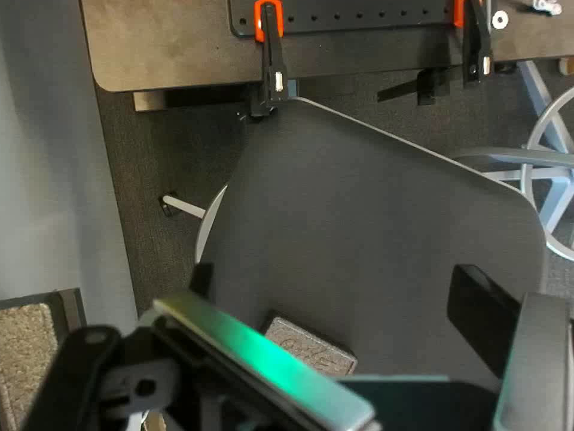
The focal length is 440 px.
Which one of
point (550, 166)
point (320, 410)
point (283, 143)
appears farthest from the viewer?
point (550, 166)

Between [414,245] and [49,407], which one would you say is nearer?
[49,407]

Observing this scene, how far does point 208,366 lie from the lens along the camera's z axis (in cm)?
9.1

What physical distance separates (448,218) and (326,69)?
0.251m

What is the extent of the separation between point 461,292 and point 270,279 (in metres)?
0.406

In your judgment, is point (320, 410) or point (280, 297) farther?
point (280, 297)

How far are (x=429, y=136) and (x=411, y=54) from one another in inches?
39.18

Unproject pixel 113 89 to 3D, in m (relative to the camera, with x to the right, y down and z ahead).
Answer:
(-0.187, -0.136, 0.460)

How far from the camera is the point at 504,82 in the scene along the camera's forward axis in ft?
4.907

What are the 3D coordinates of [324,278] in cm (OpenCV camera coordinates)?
(4.7, 8.0, 56.5)

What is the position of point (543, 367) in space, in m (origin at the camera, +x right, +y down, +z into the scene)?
(0.052, 0.031, 0.095)

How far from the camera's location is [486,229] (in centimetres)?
60.8

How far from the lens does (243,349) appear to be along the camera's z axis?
3.60 inches

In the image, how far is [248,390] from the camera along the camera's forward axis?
0.082 meters

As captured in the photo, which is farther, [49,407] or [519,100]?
[519,100]

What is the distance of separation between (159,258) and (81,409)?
134.1cm

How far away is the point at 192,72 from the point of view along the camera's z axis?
47.7 centimetres

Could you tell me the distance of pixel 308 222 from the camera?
0.555m

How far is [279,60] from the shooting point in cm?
46.8

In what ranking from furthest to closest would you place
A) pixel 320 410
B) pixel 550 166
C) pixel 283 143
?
pixel 550 166, pixel 283 143, pixel 320 410

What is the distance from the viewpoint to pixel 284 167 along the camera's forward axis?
543 millimetres

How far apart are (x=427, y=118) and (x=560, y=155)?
1.246 ft

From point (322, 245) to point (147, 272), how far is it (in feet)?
3.112
